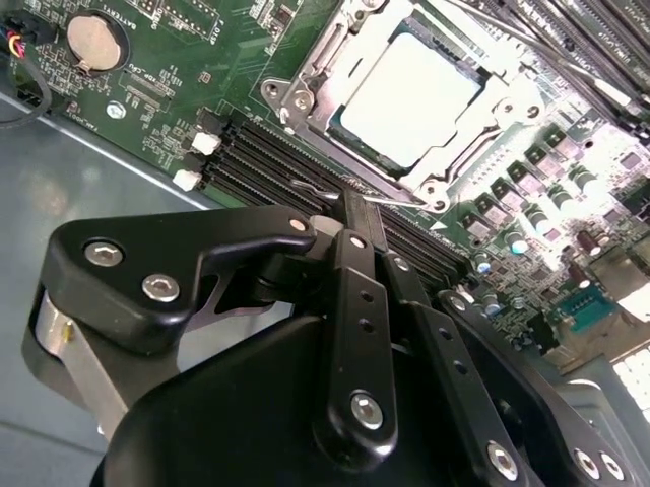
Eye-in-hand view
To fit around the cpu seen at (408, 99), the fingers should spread 4.3 centimeters.
